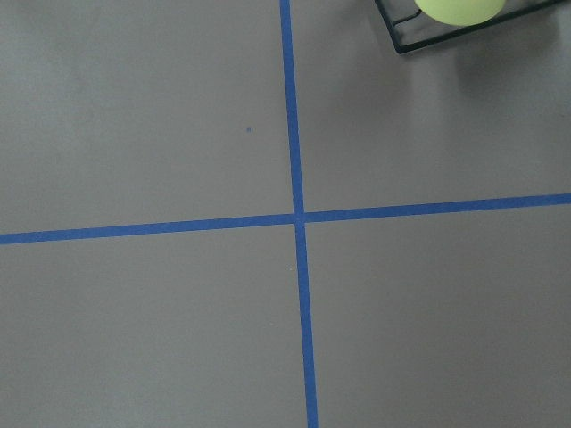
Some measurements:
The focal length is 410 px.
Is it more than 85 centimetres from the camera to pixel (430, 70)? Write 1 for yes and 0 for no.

0

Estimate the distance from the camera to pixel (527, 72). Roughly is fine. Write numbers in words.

Forty centimetres.

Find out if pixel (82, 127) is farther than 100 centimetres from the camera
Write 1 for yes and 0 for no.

0

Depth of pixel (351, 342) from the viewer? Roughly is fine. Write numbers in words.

Forty centimetres.

